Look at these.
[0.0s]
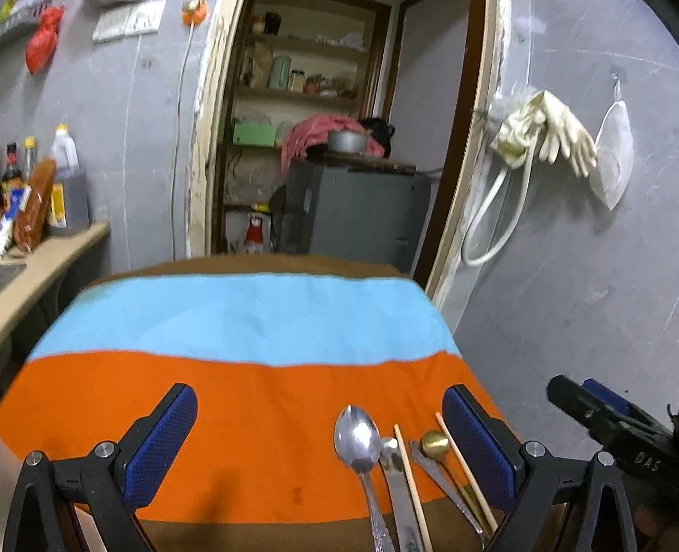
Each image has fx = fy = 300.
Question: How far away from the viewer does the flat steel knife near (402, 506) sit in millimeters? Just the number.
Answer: 160

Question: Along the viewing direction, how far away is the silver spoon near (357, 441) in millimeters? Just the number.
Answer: 198

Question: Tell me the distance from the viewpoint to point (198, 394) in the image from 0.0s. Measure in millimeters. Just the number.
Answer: 212

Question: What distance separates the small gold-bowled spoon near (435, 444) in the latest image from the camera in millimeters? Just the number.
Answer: 212

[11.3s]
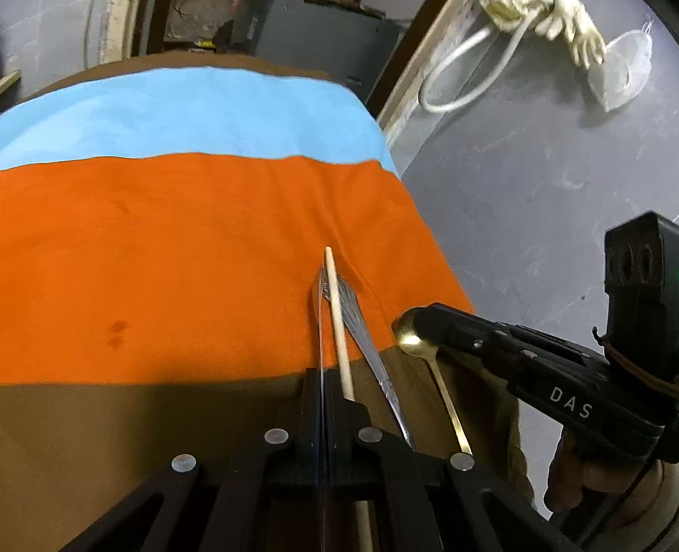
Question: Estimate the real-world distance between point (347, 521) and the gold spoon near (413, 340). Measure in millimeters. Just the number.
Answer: 101

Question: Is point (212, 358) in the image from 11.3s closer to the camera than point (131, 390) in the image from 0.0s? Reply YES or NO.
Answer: YES

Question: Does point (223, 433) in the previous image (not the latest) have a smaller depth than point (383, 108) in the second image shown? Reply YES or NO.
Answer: YES

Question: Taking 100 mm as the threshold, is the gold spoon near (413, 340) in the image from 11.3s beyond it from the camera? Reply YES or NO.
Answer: YES

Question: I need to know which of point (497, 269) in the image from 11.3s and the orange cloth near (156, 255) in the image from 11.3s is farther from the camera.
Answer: point (497, 269) in the image from 11.3s

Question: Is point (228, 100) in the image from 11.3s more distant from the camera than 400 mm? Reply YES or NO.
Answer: NO

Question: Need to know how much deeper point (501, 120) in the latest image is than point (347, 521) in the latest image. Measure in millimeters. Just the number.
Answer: 478

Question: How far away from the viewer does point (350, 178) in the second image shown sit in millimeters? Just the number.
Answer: 230

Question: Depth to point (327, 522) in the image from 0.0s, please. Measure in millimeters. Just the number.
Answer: 144

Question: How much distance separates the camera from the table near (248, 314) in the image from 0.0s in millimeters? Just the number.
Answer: 317

